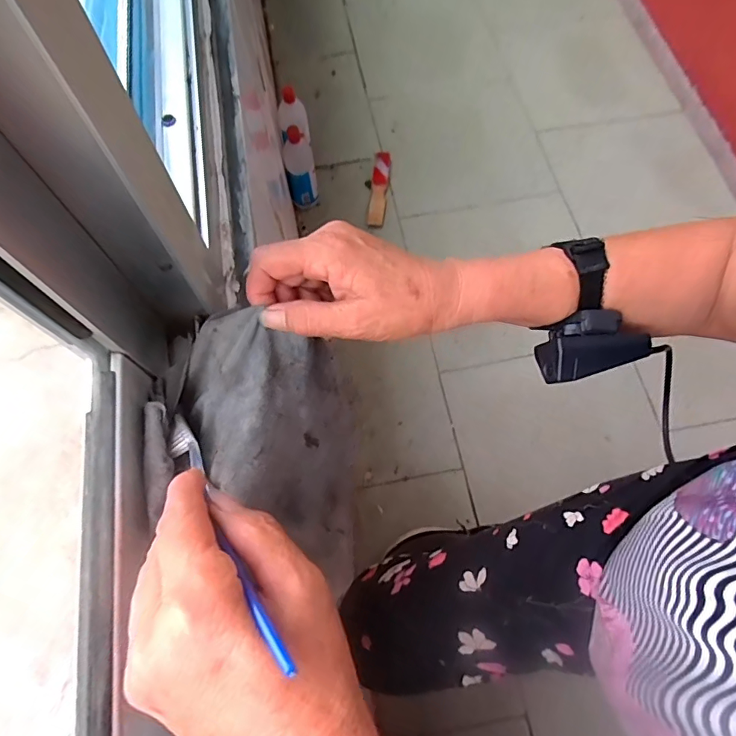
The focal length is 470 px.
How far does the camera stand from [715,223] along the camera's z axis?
12.81 inches

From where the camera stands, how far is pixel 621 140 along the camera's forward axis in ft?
4.154

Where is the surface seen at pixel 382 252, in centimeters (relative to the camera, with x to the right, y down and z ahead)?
(0.9, -7.0, 28.6)

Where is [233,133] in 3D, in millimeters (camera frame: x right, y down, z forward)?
(-124, -217, 438)

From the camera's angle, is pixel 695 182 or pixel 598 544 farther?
pixel 695 182

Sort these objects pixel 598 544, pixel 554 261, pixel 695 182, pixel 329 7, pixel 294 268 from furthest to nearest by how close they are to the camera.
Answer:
pixel 329 7
pixel 695 182
pixel 598 544
pixel 554 261
pixel 294 268

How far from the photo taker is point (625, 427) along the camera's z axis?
973mm

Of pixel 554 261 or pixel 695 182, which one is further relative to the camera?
pixel 695 182

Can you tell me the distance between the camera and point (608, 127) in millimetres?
1279

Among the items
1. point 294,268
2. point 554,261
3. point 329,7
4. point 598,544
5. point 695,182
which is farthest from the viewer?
point 329,7

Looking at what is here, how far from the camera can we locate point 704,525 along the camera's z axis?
288mm

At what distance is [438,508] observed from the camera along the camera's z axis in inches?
34.92

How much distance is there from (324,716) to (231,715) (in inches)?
1.31

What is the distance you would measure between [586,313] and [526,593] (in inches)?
10.06

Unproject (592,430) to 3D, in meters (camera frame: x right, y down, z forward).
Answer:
(0.468, 0.131, 0.984)

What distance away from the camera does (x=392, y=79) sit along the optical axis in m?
1.285

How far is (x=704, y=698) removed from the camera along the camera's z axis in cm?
27.5

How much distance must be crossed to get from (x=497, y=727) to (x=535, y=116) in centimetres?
129.6

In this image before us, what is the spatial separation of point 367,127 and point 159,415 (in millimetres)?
1189

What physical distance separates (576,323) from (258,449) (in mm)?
222

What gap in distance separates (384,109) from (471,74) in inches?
12.16

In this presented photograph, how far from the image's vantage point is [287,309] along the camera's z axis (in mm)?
289

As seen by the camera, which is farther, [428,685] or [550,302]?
[428,685]
